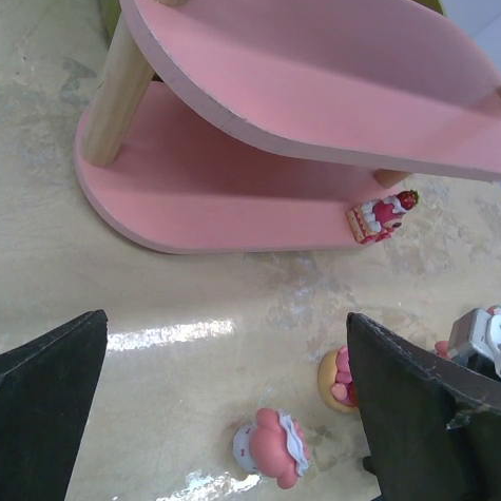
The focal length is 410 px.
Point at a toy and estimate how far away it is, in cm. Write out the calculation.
Pixel: (269, 447)
Opposite edges: (248, 424), (300, 476)
Size in the image = √((300 − 248)² + (476 − 424)²) = 74 px
Physical size ≈ 5.8 cm
Distance from the camera = focal length × physical size ÷ size in the image = 410 × 5.8 ÷ 74 = 32.1 cm
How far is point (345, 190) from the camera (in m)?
0.49
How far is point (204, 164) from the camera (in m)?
0.40
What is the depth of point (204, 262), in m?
0.39
